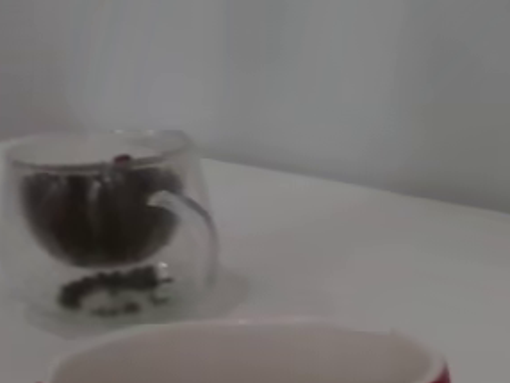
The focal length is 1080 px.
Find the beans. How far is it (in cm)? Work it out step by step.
Position in the image: (91, 211)
Edge pixels: (29, 228), (153, 205)
Span in pixels = √((153 − 29)² + (228 − 205)²) = 126 px
True span ≈ 5.6 cm
Depth = focal length × true span / span in pixels = 1080 × 5.6 / 126 = 48.0 cm
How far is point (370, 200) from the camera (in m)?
0.67
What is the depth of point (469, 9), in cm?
63.1
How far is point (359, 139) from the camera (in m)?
0.69
